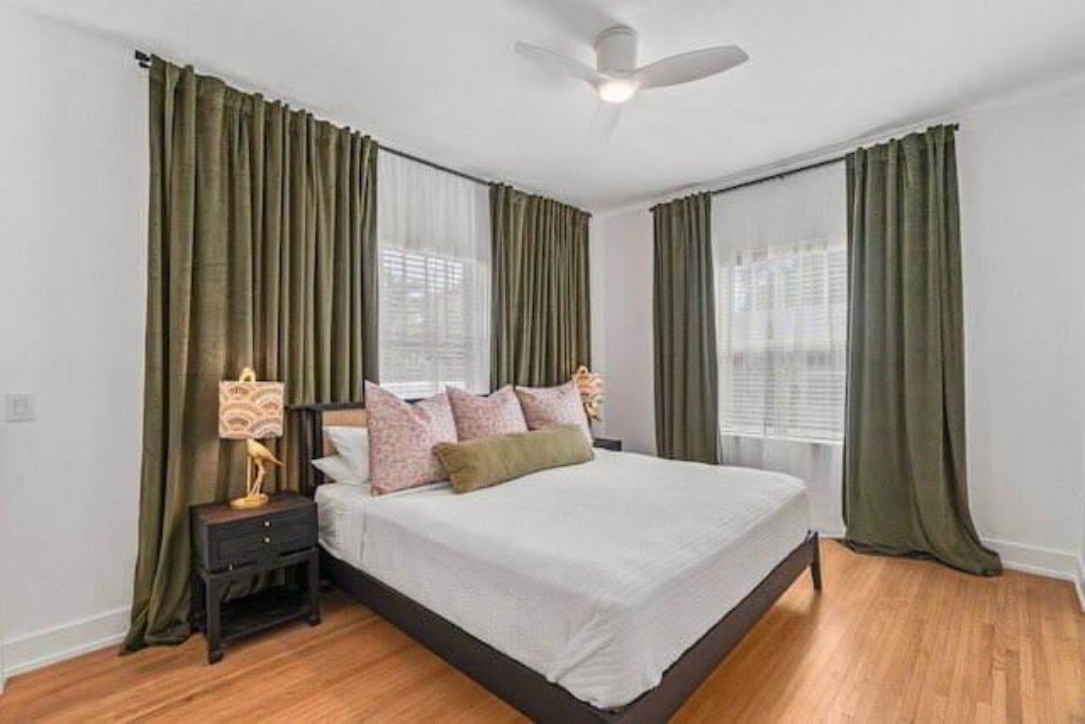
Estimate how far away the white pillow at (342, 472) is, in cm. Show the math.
Opposite edges: (319, 458), (362, 485)
Real size ≈ 26.5 cm
Size in pixels = √((362 - 319)² + (485 - 458)²) = 51 px
Focal length ≈ 510 px
Distance = focal length × real size / size in pixels = 510 × 26.5 / 51 = 265.0 cm
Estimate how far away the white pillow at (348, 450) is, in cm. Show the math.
Opposite edges: (361, 426), (361, 481)
Real size ≈ 28.1 cm
Size in pixels = 481 - 426 = 55 px
Distance = focal length × real size / size in pixels = 510 × 28.1 / 55 = 260.6 cm
